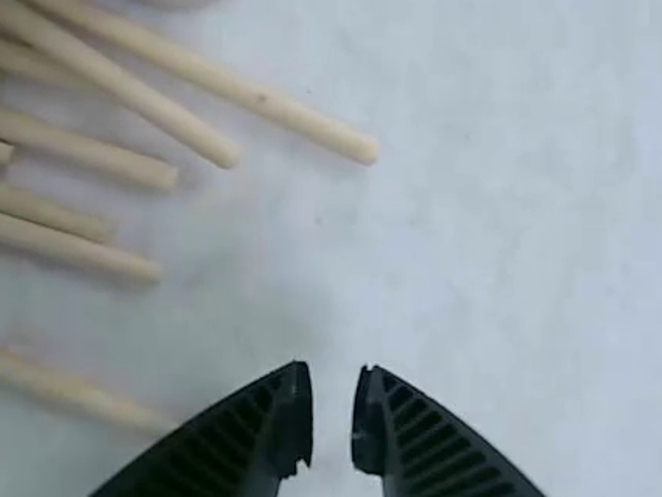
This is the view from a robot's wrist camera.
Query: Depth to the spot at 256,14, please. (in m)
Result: 0.157
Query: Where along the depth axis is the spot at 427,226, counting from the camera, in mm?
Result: 160
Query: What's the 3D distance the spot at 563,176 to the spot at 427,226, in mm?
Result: 35
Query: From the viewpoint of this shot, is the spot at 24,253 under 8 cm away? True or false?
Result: false
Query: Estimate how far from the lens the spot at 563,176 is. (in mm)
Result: 165
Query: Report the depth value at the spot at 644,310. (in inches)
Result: 6.6
